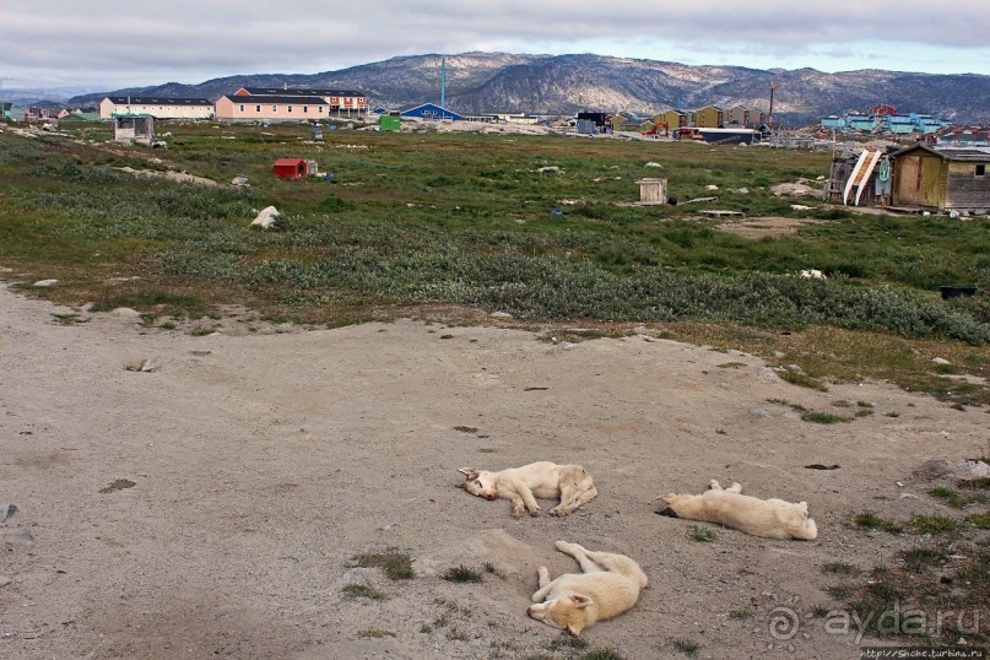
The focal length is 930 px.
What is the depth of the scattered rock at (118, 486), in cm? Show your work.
Edges: (99, 491), (135, 481)
True span ≈ 34.0 cm
Span in pixels = sqrt((135 - 99)^2 + (491 - 481)^2) = 37 px
Distance from the camera = focal length * true span / span in pixels = 930 * 34.0 / 37 = 854.6 cm
